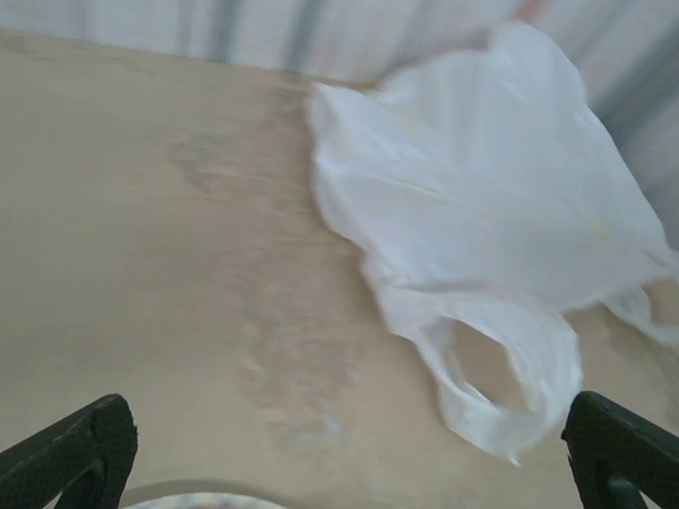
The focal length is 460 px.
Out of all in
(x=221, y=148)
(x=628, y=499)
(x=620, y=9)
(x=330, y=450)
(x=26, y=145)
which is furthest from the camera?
(x=620, y=9)

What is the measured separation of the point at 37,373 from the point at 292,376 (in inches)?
6.28

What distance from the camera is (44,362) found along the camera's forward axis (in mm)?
277

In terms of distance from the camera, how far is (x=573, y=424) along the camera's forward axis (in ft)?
0.282

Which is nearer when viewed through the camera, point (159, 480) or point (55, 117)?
point (159, 480)

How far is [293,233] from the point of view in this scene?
402mm

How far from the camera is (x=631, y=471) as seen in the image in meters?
0.071

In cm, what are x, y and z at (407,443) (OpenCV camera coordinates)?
(5.0, 13.9, 33.2)

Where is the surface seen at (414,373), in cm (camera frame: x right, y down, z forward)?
(6.1, 9.7, 36.8)

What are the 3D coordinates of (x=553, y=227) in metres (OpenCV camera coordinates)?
(0.232, -0.029, 0.489)

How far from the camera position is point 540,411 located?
308mm

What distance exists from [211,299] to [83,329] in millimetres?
86

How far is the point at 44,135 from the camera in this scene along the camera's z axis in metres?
0.366

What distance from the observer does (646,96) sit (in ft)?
2.314

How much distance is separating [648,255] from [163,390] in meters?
0.483

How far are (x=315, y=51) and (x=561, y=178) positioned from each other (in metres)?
0.310

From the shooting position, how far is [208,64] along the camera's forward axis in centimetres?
48.7

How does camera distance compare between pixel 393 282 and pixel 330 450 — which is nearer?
pixel 330 450

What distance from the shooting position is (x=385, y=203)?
0.413 metres

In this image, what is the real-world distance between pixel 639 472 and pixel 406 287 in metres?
0.284

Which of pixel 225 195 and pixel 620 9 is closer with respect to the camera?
pixel 225 195

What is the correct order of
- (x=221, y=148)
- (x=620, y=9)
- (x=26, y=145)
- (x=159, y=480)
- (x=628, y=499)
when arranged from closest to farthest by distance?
(x=628, y=499), (x=159, y=480), (x=26, y=145), (x=221, y=148), (x=620, y=9)

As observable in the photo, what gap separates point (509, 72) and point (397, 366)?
1.100ft
